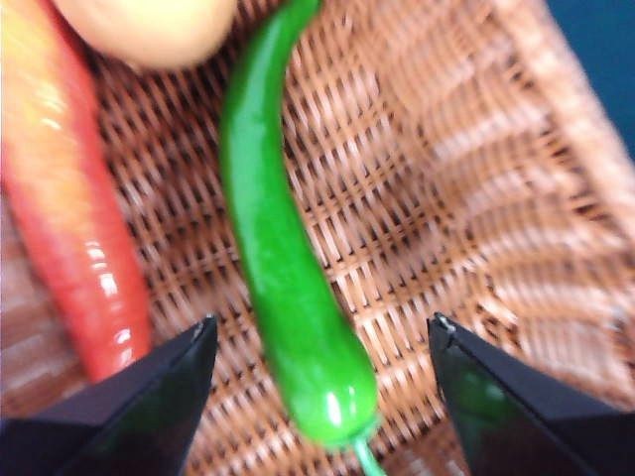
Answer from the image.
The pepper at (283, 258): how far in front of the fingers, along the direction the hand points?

2.0 centimetres or so.

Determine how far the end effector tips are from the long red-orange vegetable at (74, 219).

Something like 8.6 centimetres.

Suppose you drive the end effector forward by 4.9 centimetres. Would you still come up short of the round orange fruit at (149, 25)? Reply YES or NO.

NO

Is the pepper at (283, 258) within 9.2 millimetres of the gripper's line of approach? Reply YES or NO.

NO

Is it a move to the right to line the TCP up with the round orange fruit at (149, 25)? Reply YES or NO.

NO

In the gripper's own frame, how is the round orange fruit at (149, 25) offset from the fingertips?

The TCP reaches the round orange fruit at (149, 25) after a tool-frame translation of 5.3 centimetres left, 8.4 centimetres up and 3.6 centimetres forward.

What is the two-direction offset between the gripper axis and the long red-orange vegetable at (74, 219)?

The gripper should go 7.9 centimetres left and 2.7 centimetres up.

